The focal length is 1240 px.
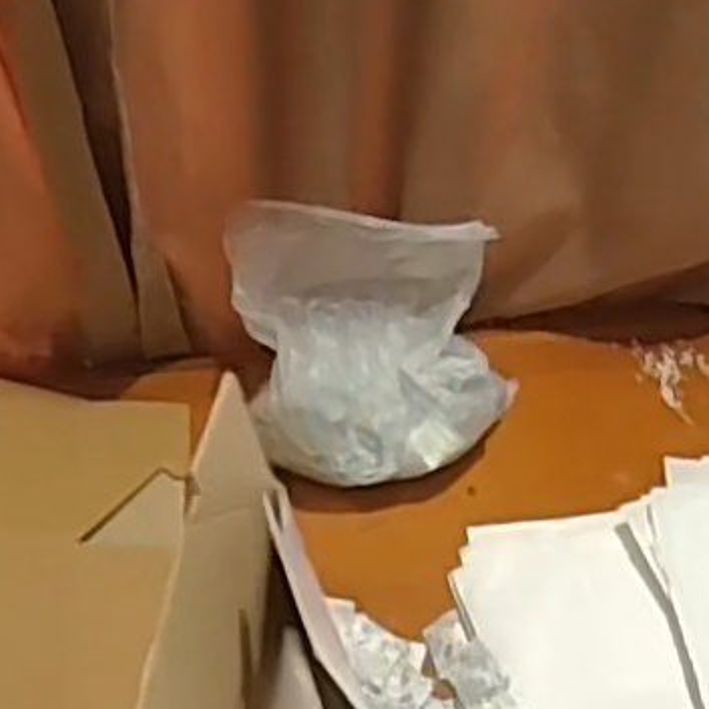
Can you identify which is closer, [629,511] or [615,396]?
[629,511]

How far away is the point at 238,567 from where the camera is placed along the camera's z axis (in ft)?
1.798

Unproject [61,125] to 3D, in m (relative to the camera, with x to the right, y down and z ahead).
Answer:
(-0.183, -0.143, 0.774)

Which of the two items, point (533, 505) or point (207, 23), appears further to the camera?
point (533, 505)

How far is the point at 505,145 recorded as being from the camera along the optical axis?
2.937 feet

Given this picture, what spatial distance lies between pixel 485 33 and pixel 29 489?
0.450 metres

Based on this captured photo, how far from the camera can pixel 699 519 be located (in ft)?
2.879

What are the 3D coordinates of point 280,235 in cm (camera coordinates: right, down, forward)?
(-5.4, -8.6, 89.6)

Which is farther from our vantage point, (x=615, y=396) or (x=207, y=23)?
(x=615, y=396)

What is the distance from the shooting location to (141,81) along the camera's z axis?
79.1 cm

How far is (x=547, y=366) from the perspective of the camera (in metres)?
1.021

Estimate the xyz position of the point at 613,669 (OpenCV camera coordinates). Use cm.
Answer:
(17.3, 21.0, 82.9)

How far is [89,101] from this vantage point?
2.465 feet

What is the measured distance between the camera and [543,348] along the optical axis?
103.3 cm

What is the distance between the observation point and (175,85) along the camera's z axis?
822 millimetres

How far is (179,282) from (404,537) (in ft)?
0.844

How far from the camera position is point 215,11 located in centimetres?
80.9

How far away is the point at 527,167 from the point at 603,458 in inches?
9.10

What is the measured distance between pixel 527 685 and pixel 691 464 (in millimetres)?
209

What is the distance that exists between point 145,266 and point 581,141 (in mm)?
328
